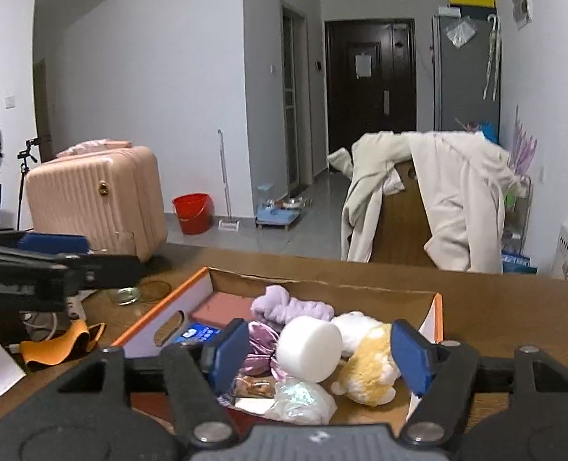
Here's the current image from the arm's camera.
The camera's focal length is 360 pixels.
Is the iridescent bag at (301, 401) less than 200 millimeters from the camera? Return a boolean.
false
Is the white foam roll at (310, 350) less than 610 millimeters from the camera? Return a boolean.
true
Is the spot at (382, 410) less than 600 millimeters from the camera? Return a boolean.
true
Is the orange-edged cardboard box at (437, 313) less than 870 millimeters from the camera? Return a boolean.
true
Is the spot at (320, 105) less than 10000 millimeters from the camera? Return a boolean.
true
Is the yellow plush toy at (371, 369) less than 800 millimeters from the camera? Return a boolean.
true
